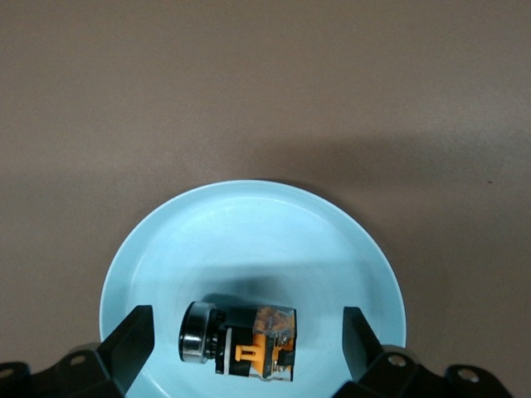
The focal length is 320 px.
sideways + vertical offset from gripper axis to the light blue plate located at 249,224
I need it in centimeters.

0.1cm left, then 4.6cm up

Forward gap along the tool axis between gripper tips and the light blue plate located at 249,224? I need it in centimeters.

3.8cm

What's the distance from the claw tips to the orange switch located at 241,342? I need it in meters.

0.022m

